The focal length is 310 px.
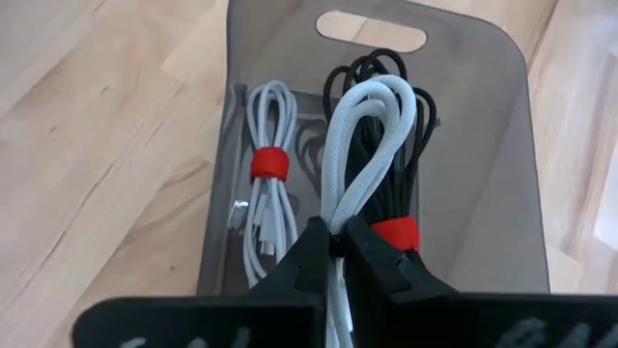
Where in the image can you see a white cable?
(362, 145)

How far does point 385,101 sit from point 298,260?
7.1cm

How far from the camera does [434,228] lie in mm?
207

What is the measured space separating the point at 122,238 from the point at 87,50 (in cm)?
11.4

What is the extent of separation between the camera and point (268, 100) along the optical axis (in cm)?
18.3

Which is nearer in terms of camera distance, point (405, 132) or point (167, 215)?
point (405, 132)

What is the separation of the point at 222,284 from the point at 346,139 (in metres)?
0.11

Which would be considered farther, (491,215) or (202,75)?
(491,215)

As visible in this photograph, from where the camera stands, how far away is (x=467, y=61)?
160 mm

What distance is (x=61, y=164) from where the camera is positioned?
169 mm

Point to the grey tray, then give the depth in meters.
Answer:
(502, 184), 0.226 meters

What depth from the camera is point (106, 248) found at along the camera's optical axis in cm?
16.5

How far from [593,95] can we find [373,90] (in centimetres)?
26.8

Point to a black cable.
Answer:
(397,198)

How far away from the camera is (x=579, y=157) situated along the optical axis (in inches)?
9.72

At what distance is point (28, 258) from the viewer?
0.514 feet

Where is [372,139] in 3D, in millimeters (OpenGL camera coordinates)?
(32, 19, -156)

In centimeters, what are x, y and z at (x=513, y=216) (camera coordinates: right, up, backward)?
(14.7, -2.7, -22.2)

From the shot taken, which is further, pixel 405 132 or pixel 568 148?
pixel 568 148

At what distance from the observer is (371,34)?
0.23m
